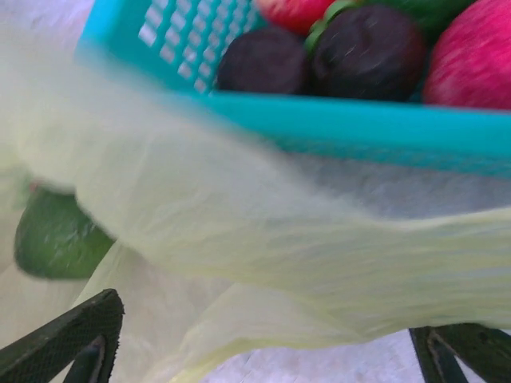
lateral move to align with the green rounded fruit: 12.6 centimeters left
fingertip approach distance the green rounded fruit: 8.5 centimeters
